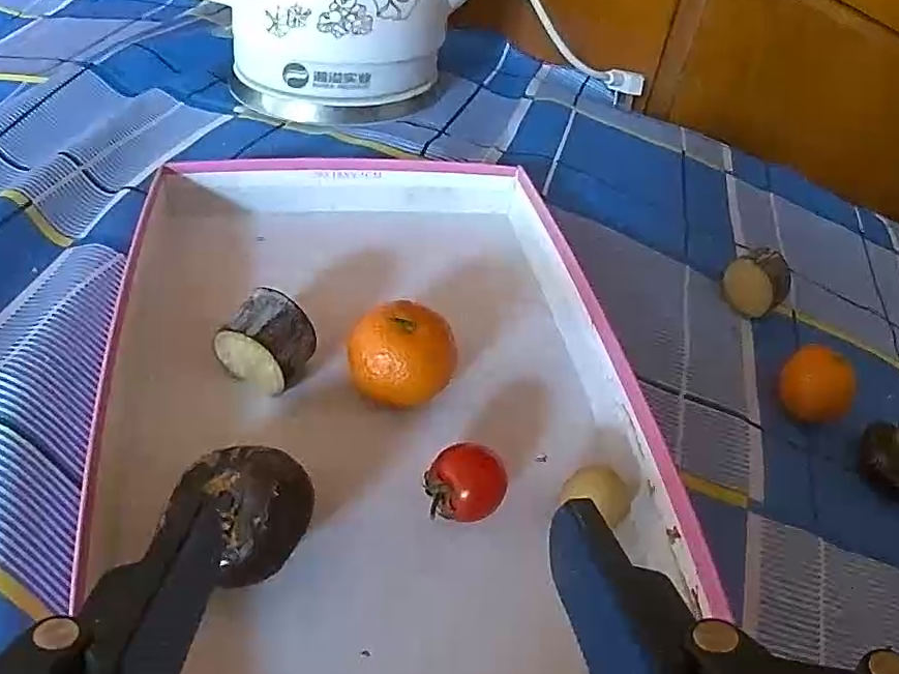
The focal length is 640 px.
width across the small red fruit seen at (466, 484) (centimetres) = 2.7
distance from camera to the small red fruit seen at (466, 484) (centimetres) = 19.6
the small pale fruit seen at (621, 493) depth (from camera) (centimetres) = 20.2
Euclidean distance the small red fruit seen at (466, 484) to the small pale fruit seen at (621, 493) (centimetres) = 5.6
